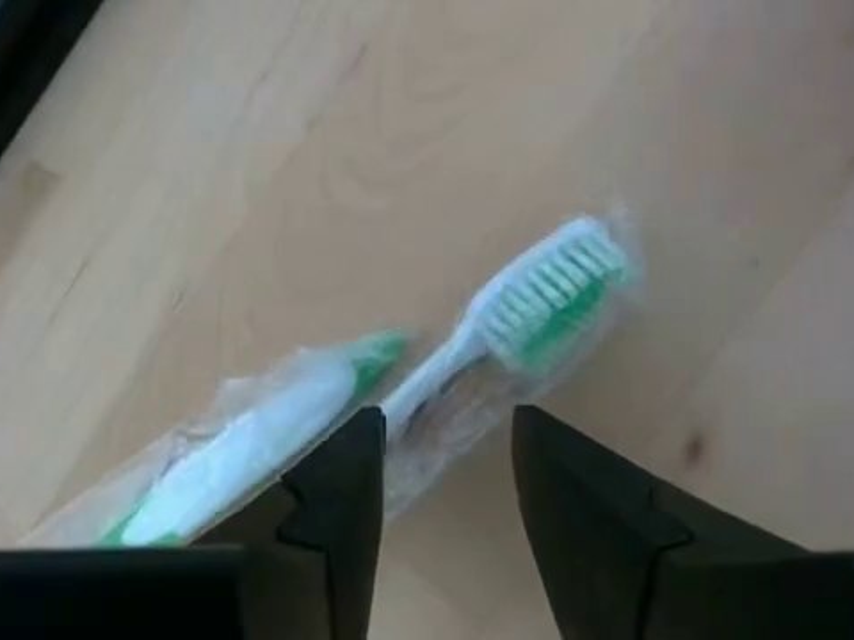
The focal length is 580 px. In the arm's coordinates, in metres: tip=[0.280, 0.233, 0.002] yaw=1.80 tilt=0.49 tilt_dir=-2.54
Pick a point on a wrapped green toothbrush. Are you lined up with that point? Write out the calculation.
Wrapped green toothbrush: at (543, 303)
Spot straight below the gripper: (444, 425)
Gap right in the image ≈ 0.019 m
Gap up in the image ≈ 0.022 m
Image right, in the arm's axes = (cos(yaw), sin(yaw)) = (cos(1.80), sin(1.80)) = (-0.227, 0.974)
Image up, in the arm's axes = (-sin(yaw), cos(yaw)) = (-0.974, -0.227)
Move = gap right * image right + gap up * image up = 0.019 * (-0.227, 0.974) + 0.022 * (-0.974, -0.227) = (-0.026, 0.014) m
Target = tip + move = (0.280, 0.233) + (-0.026, 0.014) = (0.254, 0.247) m
Length of the move = sqrt((-0.026)^2 + 0.014^2) = 0.030 m
Lined up (within 0.02 m)? 0.030 >= 0.02, so no
